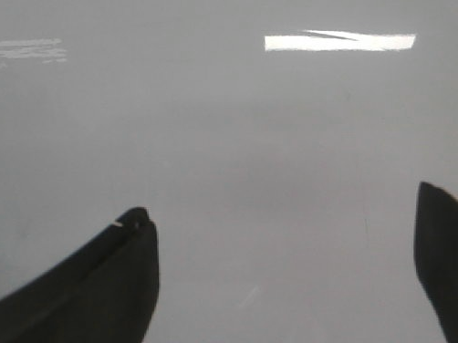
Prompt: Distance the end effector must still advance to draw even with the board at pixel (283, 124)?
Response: 27.2cm

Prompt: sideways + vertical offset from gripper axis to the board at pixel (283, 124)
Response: left by 0.2cm, down by 7.8cm

